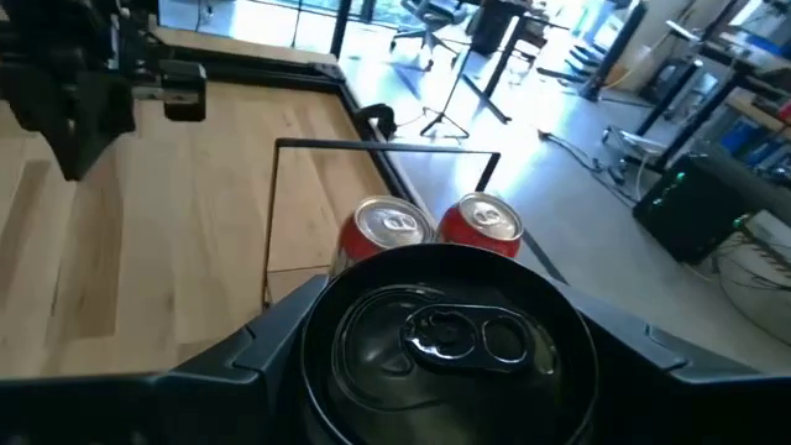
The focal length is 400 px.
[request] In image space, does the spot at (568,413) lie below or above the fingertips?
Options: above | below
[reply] below
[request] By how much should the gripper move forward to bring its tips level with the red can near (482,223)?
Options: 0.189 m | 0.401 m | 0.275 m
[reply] 0.189 m
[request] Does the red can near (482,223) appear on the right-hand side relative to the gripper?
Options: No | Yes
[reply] Yes
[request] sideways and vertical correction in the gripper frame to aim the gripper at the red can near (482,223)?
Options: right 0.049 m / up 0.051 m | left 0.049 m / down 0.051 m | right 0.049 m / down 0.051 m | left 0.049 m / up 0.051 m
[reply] right 0.049 m / down 0.051 m
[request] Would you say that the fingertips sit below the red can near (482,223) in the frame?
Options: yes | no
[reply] yes
